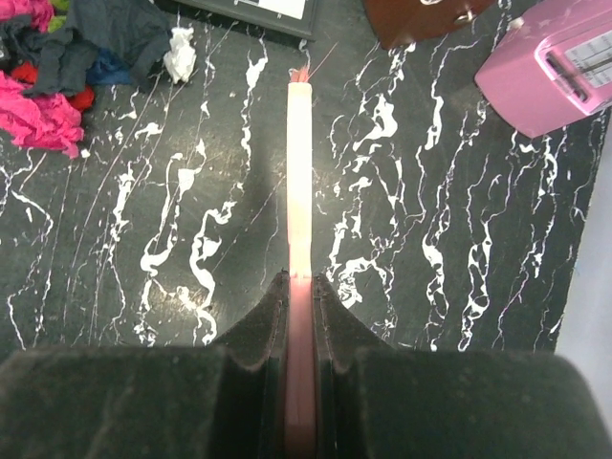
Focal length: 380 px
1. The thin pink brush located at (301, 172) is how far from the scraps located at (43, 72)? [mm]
Estimated: 245 millimetres.
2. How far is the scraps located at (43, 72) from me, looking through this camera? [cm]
It's about 26.7 centimetres away.
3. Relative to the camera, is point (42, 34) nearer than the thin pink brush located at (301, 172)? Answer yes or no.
no
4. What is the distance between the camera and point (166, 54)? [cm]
The depth is 28.7 centimetres.
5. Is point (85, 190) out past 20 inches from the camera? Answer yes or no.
no
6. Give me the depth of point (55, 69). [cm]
Depth: 26.8 centimetres.
